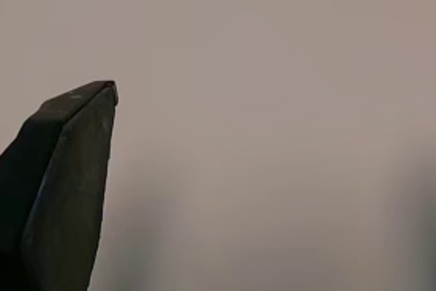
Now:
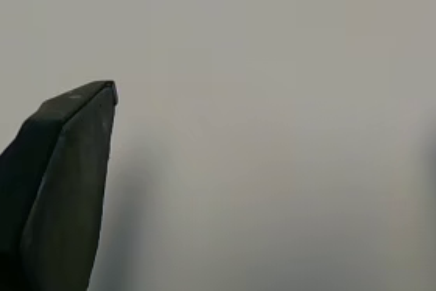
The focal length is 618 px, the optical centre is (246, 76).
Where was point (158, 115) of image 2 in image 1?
[133, 196]
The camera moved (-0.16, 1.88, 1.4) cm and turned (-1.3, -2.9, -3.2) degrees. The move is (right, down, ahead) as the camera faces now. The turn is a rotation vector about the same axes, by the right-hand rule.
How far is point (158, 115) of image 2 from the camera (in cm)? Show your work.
Match in image 1: (133, 196)
Lens distortion: small
Corrected for the turn = (133, 196) rotated by (1.3, 2.9, 3.2) degrees = (159, 175)
Disparity in y = 175 − 115 = 60 px
Pixels from centre = 175 − 76 = 99 px
Depth = (focal length × move down − pixels from centre × move ahead) / disparity = (618 × 1.88 − 99 × 1.4) / 60 = (1161.84 − 138.6) / 60 = 1023.24 / 60 = 17.1 cm
